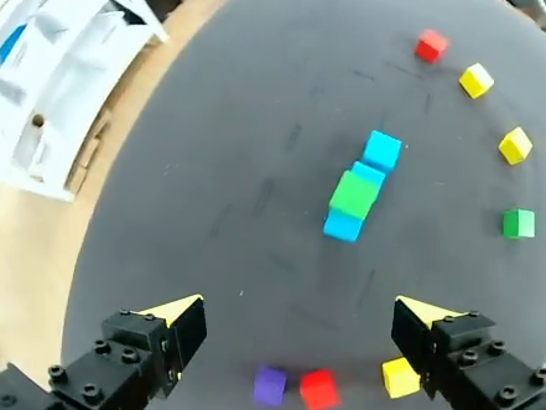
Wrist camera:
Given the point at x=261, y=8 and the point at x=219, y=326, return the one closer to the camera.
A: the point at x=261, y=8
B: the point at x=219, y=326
B

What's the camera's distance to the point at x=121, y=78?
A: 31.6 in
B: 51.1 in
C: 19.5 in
B

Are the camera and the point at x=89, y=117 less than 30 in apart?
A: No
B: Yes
A

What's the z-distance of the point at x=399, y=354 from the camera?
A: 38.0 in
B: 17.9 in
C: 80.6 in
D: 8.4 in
D

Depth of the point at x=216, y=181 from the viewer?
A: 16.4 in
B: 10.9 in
B

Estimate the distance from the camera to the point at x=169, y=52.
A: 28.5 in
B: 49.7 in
B

